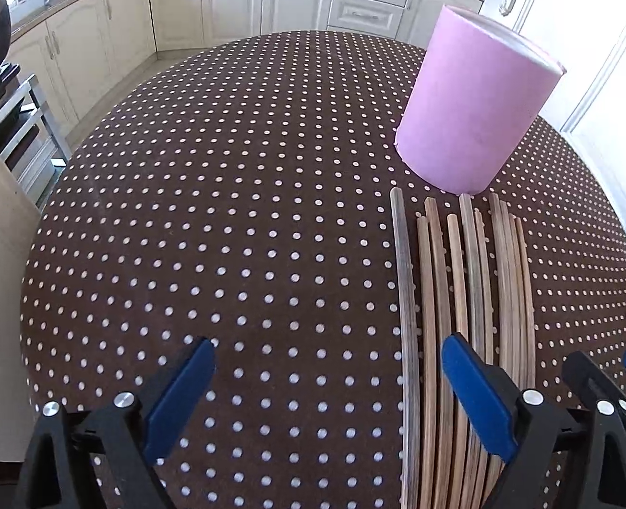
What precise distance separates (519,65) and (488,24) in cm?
6.5

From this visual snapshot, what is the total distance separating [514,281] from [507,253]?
0.063 feet

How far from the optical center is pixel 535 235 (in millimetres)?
168

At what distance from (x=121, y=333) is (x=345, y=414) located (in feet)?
0.351

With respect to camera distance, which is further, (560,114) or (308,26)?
(308,26)

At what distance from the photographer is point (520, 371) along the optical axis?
117mm

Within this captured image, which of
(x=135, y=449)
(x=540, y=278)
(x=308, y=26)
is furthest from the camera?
(x=308, y=26)

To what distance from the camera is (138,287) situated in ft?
0.413

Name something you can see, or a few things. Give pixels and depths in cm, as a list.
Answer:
- chopsticks (462, 305): 13.2 cm
- pink holder (476, 108): 12.3 cm

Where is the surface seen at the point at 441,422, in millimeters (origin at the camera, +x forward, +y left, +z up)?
(106, -56, -75)

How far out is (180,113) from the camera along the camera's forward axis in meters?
0.192

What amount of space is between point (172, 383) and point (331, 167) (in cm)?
14.4

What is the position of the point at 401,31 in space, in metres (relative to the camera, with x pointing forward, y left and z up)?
(1.261, -0.473, 1.255)

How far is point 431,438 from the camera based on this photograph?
0.335 ft

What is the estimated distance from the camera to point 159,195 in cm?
15.2

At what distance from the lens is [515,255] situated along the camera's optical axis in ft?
0.493

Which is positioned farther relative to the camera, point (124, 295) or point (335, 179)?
point (335, 179)

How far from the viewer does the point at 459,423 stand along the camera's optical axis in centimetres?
10.6
